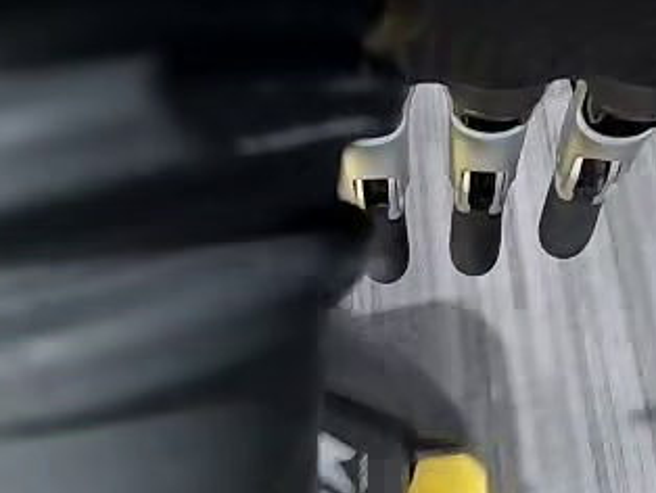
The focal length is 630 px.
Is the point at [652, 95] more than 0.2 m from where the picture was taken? no
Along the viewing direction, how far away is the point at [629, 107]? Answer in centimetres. Close to 10.2 cm.
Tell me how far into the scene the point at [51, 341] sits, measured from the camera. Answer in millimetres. 51 mm or so.
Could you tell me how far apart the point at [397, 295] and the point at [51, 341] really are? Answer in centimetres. ~65.8 cm
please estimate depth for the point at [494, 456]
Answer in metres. Maybe 0.576 m.
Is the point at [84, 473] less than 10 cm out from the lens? yes
